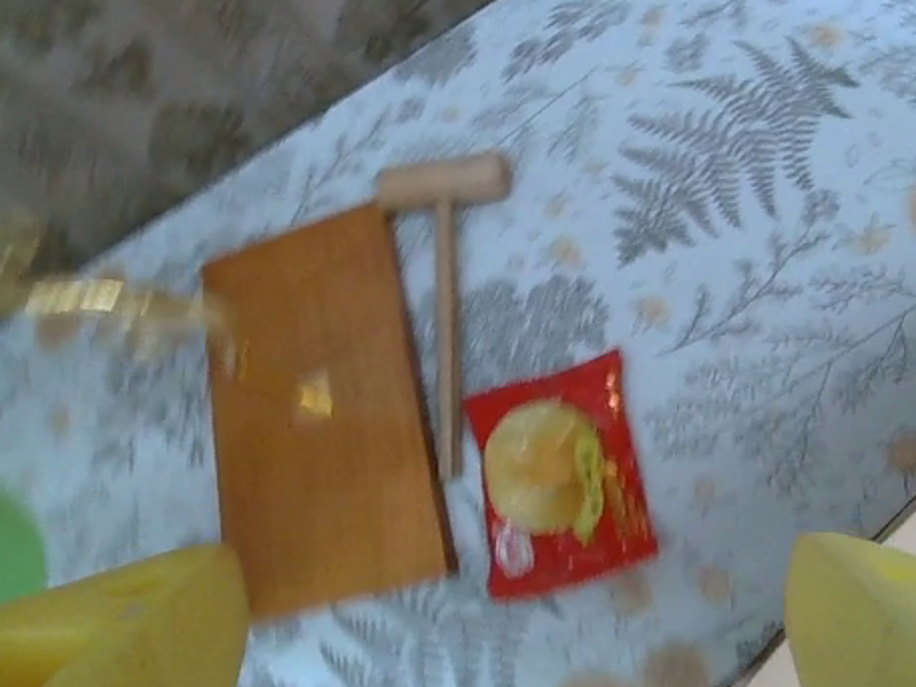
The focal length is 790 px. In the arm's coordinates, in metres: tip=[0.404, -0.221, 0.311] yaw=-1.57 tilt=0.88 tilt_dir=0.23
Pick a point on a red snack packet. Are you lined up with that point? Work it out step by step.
Red snack packet: pixel (555, 483)
Where the gripper would land, going straight down: (686, 609)
Gap right in the picture ≈ -0.055 m
Gap up in the picture ≈ 0.056 m
Picture right, in the arm's axes = (cos(yaw), sin(yaw)) = (cos(-1.57), sin(-1.57)) = (0.001, -1.000)
Picture up, in the arm's axes = (-sin(yaw), cos(yaw)) = (1.000, 0.001)
Move = gap right × picture right + gap up × picture up = -0.055 × (0.001, -1.000) + 0.056 × (1.000, 0.001) = (0.056, 0.055) m
Goal = tip + move = (0.404, -0.221) + (0.056, 0.055) = (0.460, -0.166) m
Distance to move = √(0.056² + 0.055²) = 0.078 m
Lined up (within 0.02 m)? 0.078 ≥ 0.02, so no
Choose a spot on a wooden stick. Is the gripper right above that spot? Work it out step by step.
Wooden stick: pixel (446, 312)
Where the gripper would land, going straight down: (686, 609)
Gap right in the picture ≈ -0.111 m
Gap up in the picture ≈ 0.149 m
Picture right, in the arm's axes = (cos(yaw), sin(yaw)) = (cos(-1.57), sin(-1.57)) = (0.001, -1.000)
Picture up, in the arm's axes = (-sin(yaw), cos(yaw)) = (1.000, 0.001)
Move = gap right × picture right + gap up × picture up = -0.111 × (0.001, -1.000) + 0.149 × (1.000, 0.001) = (0.149, 0.111) m
Goal = tip + move = (0.404, -0.221) + (0.149, 0.111) = (0.553, -0.110) m
Distance to move = √(0.149² + 0.111²) = 0.186 m
Lined up (within 0.02 m)? 0.186 ≥ 0.02, so no
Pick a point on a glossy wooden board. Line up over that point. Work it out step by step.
Glossy wooden board: pixel (324, 412)
Where the gripper would land, going straight down: (686, 609)
Gap right in the picture ≈ -0.178 m
Gap up in the picture ≈ 0.099 m
Picture right, in the arm's axes = (cos(yaw), sin(yaw)) = (cos(-1.57), sin(-1.57)) = (0.001, -1.000)
Picture up, in the arm's axes = (-sin(yaw), cos(yaw)) = (1.000, 0.001)
Move = gap right × picture right + gap up × picture up = -0.178 × (0.001, -1.000) + 0.099 × (1.000, 0.001) = (0.099, 0.178) m
Goal = tip + move = (0.404, -0.221) + (0.099, 0.178) = (0.503, -0.043) m
Distance to move = √(0.099² + 0.178²) = 0.204 m
Lined up already (within 0.02 m)? 0.204 ≥ 0.02, so no
